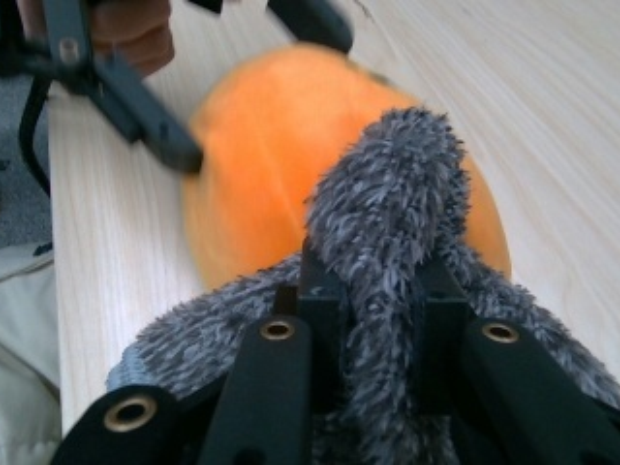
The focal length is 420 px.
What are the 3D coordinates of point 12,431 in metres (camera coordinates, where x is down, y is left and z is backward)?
(0.126, 0.189, -0.271)

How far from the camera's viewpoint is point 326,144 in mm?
118

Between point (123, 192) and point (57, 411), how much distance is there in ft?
0.536

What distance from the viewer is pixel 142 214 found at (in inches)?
9.79

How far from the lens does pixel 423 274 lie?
0.080 meters

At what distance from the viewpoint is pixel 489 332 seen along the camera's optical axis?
69 millimetres

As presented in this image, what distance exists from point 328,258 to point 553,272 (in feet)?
0.598

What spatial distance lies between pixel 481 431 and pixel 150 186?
24.1 centimetres

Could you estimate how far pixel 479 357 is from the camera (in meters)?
0.063

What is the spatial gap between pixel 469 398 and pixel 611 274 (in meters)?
0.203

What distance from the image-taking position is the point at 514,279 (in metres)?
0.216

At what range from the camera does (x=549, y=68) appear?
0.311 meters

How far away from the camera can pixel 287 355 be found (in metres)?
0.064

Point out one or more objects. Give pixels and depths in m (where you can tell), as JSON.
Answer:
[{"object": "orange plush", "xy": [270, 146]}, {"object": "grey fuzzy cloth", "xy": [396, 223], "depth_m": 0.084}]

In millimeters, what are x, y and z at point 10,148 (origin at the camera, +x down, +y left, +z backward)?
(-252, 893, -1273)

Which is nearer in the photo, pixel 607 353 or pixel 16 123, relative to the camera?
pixel 607 353

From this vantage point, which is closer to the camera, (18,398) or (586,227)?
(586,227)

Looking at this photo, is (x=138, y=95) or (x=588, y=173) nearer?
(x=138, y=95)
